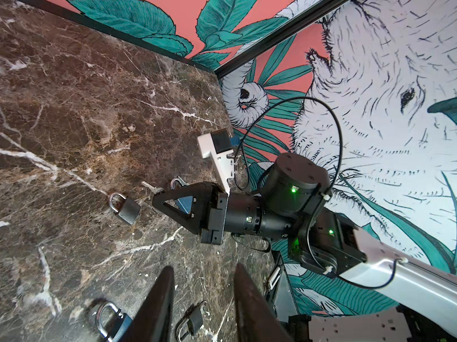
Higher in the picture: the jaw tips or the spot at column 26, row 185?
The spot at column 26, row 185.
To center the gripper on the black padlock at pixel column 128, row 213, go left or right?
Left.
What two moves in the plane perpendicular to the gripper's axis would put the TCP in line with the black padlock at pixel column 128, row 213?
Left by 10.8 centimetres; down by 10.4 centimetres.
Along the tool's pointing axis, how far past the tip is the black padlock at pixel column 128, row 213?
17.0 centimetres.
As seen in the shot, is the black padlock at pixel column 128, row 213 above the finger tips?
Yes.
